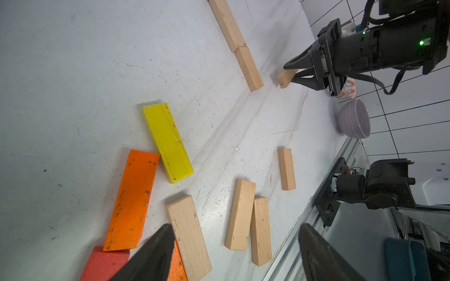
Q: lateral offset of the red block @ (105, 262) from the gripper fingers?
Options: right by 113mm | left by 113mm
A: left by 113mm
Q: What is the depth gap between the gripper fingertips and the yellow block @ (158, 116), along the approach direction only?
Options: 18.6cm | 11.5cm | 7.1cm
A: 11.5cm
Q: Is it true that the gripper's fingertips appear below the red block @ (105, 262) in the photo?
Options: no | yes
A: no
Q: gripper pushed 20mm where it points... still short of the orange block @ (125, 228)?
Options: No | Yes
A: Yes
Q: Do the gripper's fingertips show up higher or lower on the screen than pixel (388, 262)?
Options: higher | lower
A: higher
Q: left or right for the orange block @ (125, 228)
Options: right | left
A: left
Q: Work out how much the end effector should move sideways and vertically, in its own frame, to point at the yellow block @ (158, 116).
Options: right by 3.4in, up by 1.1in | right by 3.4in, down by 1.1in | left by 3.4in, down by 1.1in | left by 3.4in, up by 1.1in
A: left by 3.4in, up by 1.1in
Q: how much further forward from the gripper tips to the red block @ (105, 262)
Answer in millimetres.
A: 17mm
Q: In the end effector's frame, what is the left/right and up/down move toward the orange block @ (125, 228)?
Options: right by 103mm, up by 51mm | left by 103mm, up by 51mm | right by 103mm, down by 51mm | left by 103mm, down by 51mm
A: left by 103mm, down by 51mm
